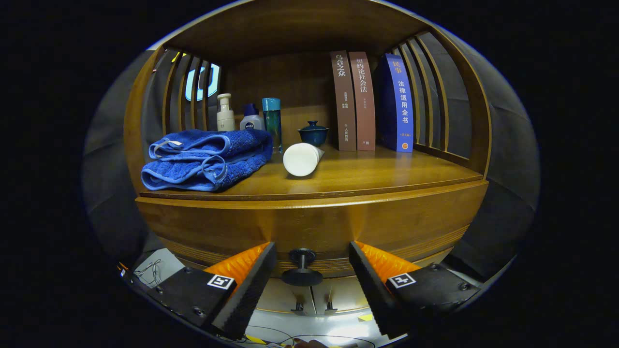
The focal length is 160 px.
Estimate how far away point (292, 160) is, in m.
0.157
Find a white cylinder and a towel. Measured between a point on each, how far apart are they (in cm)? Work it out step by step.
White cylinder: pixel (302, 155), depth ≈ 15.6 cm
Towel: pixel (207, 160), depth ≈ 12.5 cm
Gap in the image plane ≈ 9.0 cm
Depth gap = 15.6 - 12.5 = 3.1 cm
Total distance = √(gap in the image plane² + depth gap²) = √(9.0² + 3.1²) = 9.5 cm
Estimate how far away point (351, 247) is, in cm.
12.6
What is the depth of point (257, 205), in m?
0.124
